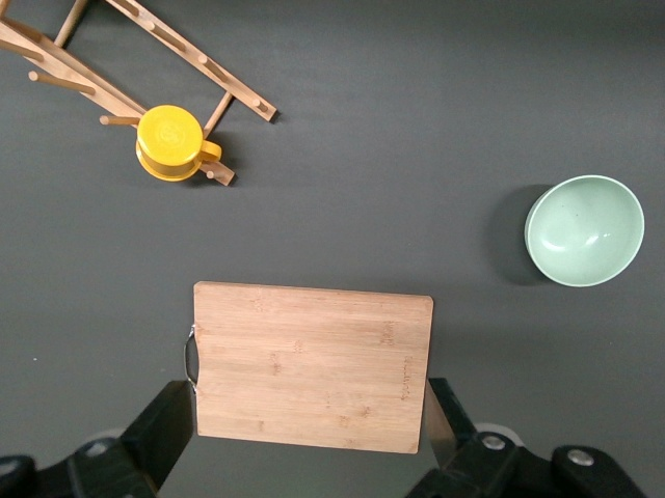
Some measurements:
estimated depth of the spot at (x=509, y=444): 104 mm.
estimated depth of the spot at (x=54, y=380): 614 mm.
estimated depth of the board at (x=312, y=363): 570 mm.
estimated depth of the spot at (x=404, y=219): 539 mm.
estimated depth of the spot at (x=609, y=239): 502 mm.
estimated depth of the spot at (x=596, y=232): 512 mm.
